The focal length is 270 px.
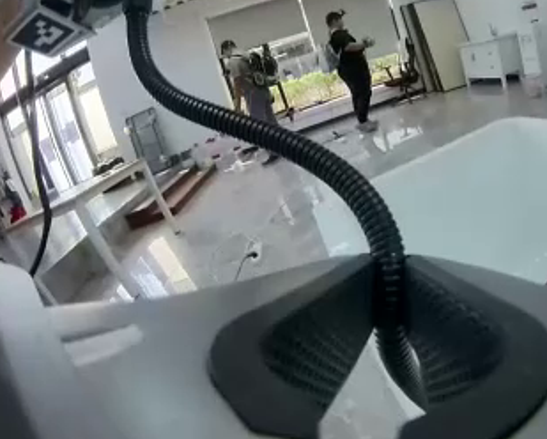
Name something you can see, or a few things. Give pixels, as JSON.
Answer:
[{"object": "hose", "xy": [261, 133]}]

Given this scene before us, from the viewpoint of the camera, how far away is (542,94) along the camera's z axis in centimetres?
163.0

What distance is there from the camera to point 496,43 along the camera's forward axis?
82.50 inches

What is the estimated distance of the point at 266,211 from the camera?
90.75 inches

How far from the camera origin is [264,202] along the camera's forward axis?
2494mm

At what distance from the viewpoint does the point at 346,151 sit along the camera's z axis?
2842 millimetres

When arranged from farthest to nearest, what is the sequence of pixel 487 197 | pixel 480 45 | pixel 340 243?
pixel 480 45
pixel 487 197
pixel 340 243

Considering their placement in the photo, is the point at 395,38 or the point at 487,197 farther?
the point at 395,38

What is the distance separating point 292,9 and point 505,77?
3.64 m

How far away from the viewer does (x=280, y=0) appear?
11.769 feet

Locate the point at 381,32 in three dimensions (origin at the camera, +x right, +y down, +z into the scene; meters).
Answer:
(1.577, -3.043, 3.428)

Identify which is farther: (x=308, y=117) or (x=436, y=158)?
(x=308, y=117)

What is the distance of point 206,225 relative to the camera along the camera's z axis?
2.59 meters

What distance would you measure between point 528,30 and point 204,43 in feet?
15.84

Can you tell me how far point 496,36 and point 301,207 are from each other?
376.6 cm

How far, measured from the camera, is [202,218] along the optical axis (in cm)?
277.6

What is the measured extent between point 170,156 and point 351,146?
3350mm

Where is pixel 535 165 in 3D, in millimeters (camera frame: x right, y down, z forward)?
(748, -102, 525)
